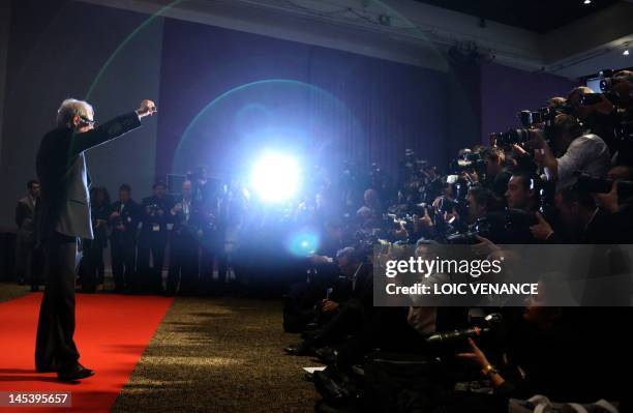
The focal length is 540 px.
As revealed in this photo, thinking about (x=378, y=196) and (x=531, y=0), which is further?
(x=531, y=0)

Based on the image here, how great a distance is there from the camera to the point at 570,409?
1.63 metres

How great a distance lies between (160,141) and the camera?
8.58m

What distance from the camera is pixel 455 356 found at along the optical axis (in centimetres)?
227

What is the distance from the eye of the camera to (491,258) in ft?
7.92

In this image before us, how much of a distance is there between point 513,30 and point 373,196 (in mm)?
5972

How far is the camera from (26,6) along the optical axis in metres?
8.02

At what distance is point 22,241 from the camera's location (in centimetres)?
734

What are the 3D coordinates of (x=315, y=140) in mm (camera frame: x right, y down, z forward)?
(-9, -1170, 9484)

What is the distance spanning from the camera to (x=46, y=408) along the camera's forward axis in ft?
7.50

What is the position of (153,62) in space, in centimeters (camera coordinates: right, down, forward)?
(-261, -230, 859)

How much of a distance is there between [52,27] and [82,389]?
7.20 metres

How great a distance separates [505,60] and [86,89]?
7448mm

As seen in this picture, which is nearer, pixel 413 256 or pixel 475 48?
pixel 413 256

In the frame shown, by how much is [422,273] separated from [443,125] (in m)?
8.24

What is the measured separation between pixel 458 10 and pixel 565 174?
769 centimetres

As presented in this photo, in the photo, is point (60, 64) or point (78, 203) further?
point (60, 64)

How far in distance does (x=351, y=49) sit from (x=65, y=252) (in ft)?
25.9

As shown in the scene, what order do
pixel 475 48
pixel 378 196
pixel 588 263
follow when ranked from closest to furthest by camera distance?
pixel 588 263, pixel 378 196, pixel 475 48

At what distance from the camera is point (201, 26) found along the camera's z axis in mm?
8820

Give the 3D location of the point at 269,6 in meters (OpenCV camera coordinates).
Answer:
(-0.75, -3.16, 8.50)

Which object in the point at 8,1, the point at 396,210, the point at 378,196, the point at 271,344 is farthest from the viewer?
the point at 8,1

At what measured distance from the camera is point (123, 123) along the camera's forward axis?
8.88ft
